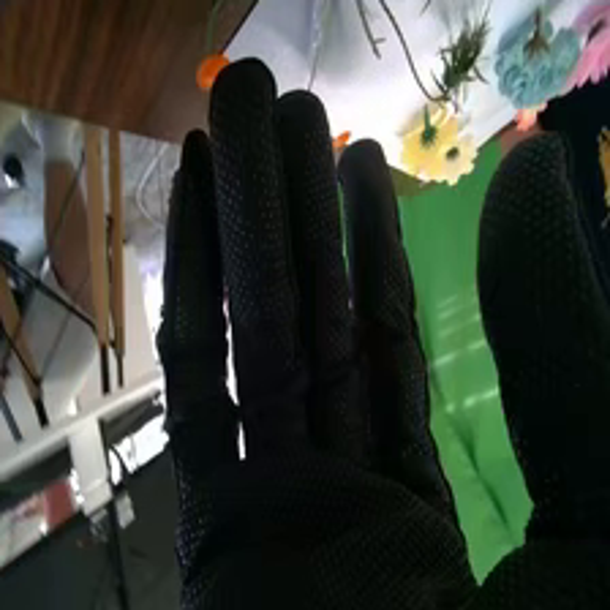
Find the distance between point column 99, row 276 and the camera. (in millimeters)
910
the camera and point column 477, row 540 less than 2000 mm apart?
yes
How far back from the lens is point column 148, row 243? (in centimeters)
218.0
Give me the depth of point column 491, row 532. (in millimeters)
1355
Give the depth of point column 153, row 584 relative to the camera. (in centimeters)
68.3
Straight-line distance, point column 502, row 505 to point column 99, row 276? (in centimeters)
162.2
